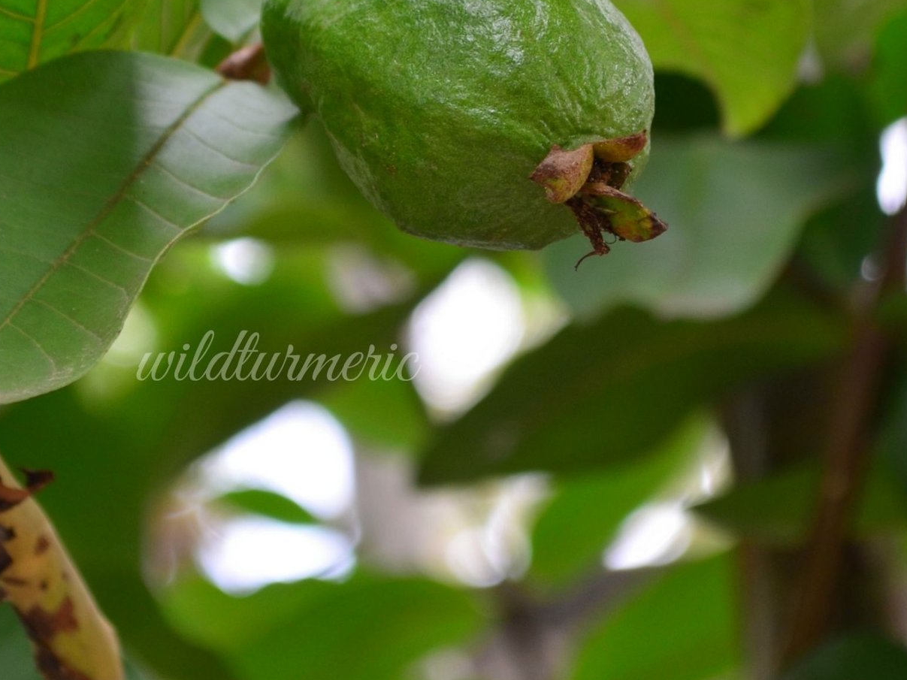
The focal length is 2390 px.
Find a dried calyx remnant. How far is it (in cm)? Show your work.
Pixel: (599, 190)
Edge pixels: (550, 146), (654, 239)
Size in pixels = sqrt((654 - 550)**2 + (239 - 146)**2) = 140 px
Actual size ~ 1.9 cm
Distance from the camera = focal length * actual size / size in pixels = 2390 * 1.9 / 140 = 32.4 cm
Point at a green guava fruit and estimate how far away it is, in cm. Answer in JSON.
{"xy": [470, 86], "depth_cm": 32.5}
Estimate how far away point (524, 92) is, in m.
0.323
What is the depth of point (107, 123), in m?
0.343
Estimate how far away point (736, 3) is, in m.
0.448
